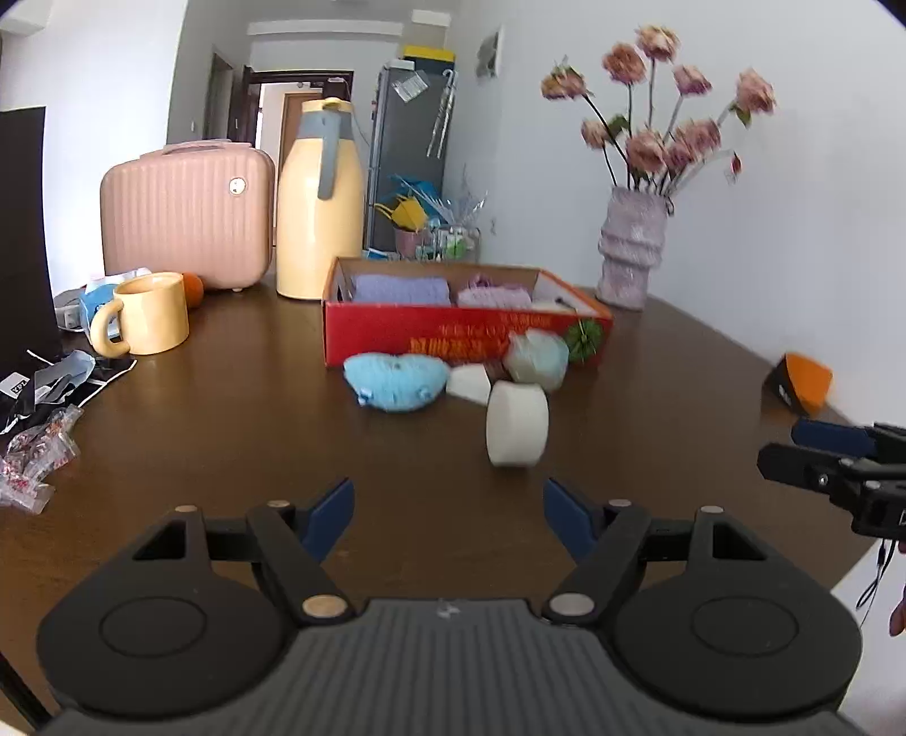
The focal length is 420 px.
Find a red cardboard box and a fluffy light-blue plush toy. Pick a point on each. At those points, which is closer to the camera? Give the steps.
Red cardboard box: at (451, 333), depth: about 42.4 cm
Fluffy light-blue plush toy: at (385, 381), depth: about 34.0 cm
Comparison: 34.0 < 42.4
Closer to the camera: fluffy light-blue plush toy
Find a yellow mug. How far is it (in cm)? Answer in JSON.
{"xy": [149, 302], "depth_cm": 37.4}
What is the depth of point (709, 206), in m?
0.745
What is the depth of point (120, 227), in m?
0.478
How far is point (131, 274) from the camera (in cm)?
43.8
